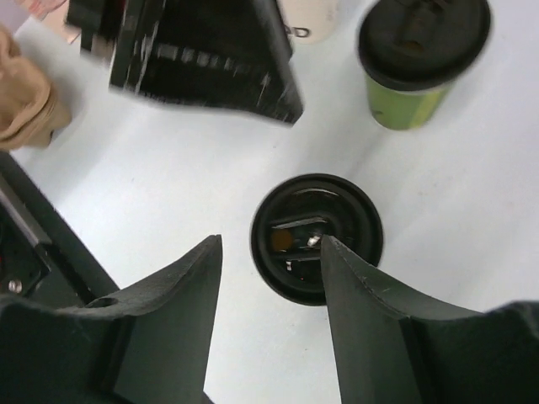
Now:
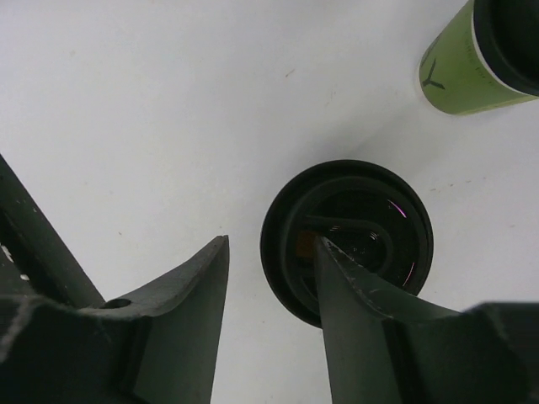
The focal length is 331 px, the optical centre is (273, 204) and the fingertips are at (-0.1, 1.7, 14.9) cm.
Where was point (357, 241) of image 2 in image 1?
[315, 227]
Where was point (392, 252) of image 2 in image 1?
[340, 229]
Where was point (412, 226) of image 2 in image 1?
[348, 205]
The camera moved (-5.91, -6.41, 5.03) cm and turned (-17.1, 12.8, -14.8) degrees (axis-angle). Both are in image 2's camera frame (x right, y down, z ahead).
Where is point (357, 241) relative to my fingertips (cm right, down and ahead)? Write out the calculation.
In image 1: (315, 227)
Lens distortion: small
Without the rotation = (315, 227) rotated by (17.1, -12.8, 14.8) degrees = (247, 128)
Shift in y = 128 − 241 = -113 px
Pixels from centre = 128 − 204 = -76 px
Depth = (focal length × move down − pixels from centre × move ahead) ÷ shift = (331 × (-6.41) − (-76) × 5.03) ÷ (-113) = (-2121.71 − (-382.28)) ÷ (-113) = -1739.43 ÷ (-113) = 15.4 cm
Right of the camera = (x − centre x) × depth ÷ focal length = (357 − 273) × 15.4 ÷ 331 = 3.9 cm
Down from the camera = (y − centre y) × depth ÷ focal length = (241 − 204) × 15.4 ÷ 331 = 1.7 cm
Offset = (right, down, depth) − fingertips = (3.9, 1.7, 15.4) − (-0.1, 1.7, 14.9) = (4.0, 0.0, 0.5) cm
Between the fingers? maybe
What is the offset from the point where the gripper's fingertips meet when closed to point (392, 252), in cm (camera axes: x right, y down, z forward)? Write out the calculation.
In image 1: (340, 229)
Lens distortion: small
Without the rotation = (340, 229) rotated by (17.1, -12.8, 14.8) degrees = (270, 137)
Shift in x = 270 − 392 = -122 px
Pixels from centre = 270 − 273 = -3 px
Depth = (focal length × move right − pixels from centre × move ahead) ÷ shift = (331 × (-5.91) − (-3) × 5.03) ÷ (-122) = (-1956.21 − (-15.09)) ÷ (-122) = -1941.12 ÷ (-122) = 15.9 cm
Right of the camera = (x − centre x) × depth ÷ focal length = (392 − 273) × 15.9 ÷ 331 = 5.7 cm
Down from the camera = (y − centre y) × depth ÷ focal length = (252 − 204) × 15.9 ÷ 331 = 2.3 cm
Offset = (right, down, depth) − fingertips = (5.7, 2.3, 15.9) − (-0.1, 1.7, 14.9) = (5.8, 0.6, 1.0) cm
Between the fingers? no
